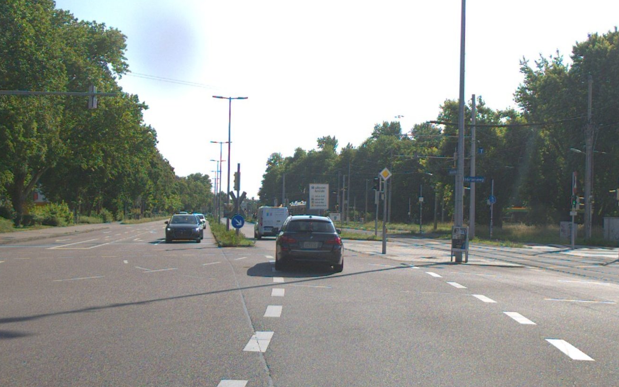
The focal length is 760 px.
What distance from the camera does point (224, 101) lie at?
49.7m

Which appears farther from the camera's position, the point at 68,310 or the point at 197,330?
the point at 68,310

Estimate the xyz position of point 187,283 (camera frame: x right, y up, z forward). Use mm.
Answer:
(-2774, -1934, 17199)

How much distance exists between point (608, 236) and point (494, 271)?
101 ft

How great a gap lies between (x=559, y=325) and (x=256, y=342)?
503cm

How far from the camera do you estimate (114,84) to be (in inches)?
2785

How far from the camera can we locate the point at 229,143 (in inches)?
1958

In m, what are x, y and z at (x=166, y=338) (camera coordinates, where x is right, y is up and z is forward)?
(-1.77, -1.71, 9.37)

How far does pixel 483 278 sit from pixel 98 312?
12.0m

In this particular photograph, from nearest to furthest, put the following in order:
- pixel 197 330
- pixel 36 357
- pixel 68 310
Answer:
pixel 36 357, pixel 197 330, pixel 68 310

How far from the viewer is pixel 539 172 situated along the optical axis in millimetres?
74995

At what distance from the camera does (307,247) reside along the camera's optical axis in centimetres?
1957

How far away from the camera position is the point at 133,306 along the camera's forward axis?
12761 mm

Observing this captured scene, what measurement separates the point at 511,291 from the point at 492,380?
10029 mm

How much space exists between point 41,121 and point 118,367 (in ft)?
160

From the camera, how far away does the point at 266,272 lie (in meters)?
20.4

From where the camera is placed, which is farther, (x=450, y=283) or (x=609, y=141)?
(x=609, y=141)

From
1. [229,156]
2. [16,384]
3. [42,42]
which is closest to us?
[16,384]

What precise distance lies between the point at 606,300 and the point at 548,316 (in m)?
4.70

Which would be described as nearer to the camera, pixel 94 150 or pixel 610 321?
pixel 610 321

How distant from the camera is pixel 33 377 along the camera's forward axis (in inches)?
283

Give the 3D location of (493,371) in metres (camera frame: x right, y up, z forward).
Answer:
(1.90, -1.75, 7.82)

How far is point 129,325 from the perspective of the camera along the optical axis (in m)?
10.6
